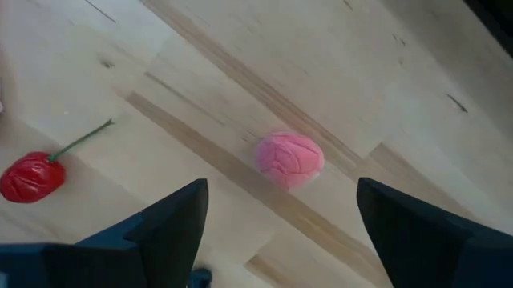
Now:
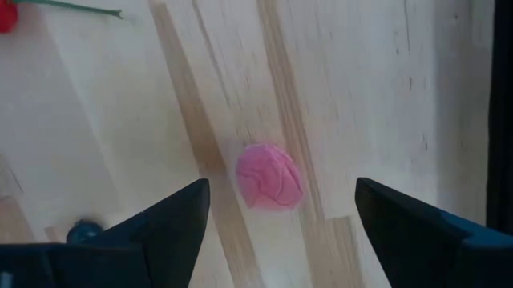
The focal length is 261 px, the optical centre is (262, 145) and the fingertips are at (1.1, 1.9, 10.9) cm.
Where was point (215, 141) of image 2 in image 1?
[234, 157]
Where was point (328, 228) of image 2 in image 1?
[370, 163]
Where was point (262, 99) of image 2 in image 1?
[245, 104]
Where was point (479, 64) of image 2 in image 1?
out of view
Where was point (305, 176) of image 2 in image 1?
[321, 137]
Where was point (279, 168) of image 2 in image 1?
[285, 147]
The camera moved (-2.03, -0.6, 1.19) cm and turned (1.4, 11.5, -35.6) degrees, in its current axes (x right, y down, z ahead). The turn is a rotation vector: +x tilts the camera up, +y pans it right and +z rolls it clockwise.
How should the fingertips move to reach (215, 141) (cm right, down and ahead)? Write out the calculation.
Same point in image 1: (234, 157)
Lens distortion: small
With the camera's turn undone = (234, 157) rotated by (-1.4, -11.5, 35.6) degrees = (179, 128)
Disparity in x = 179 − 215 = -36 px
Pixels from centre = 179 − 262 = -83 px
Depth = (focal length × move right − pixels from centre × move ahead) / disparity = (261 × (-2.03) − (-83) × 1.19) / (-36) = (-529.83 − (-98.77)) / (-36) = -431.06 / (-36) = 12.0 cm
Right of the camera = (x − centre x) × depth / focal length = (215 − 262) × 12.0 / 261 = -2.2 cm
Down from the camera = (y − centre y) × depth / focal length = (141 − 145) × 12.0 / 261 = -0.2 cm
From the fingertips = (right, down, depth) − fingertips = (-2.2, -0.2, 12.0) − (1.1, 1.9, 10.9) = (-3.3, -2.1, 1.1) cm
Between the fingers? no
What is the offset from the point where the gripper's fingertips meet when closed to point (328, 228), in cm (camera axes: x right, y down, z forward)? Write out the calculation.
Same point in image 1: (370, 163)
Lens distortion: small
With the camera's turn undone = (370, 163) rotated by (-1.4, -11.5, 35.6) degrees = (286, 209)
Disparity in x = 286 − 328 = -42 px
Pixels from centre = 286 − 262 = 24 px
Depth = (focal length × move right − pixels from centre × move ahead) / disparity = (261 × (-2.03) − 24 × 1.19) / (-42) = (-529.83 − 28.56) / (-42) = -558.39 / (-42) = 13.3 cm
Right of the camera = (x − centre x) × depth / focal length = (328 − 262) × 13.3 / 261 = 3.4 cm
Down from the camera = (y − centre y) × depth / focal length = (228 − 145) × 13.3 / 261 = 4.2 cm
From the fingertips = (right, down, depth) − fingertips = (3.4, 4.2, 13.3) − (1.1, 1.9, 10.9) = (2.3, 2.3, 2.4) cm
Between the fingers? no
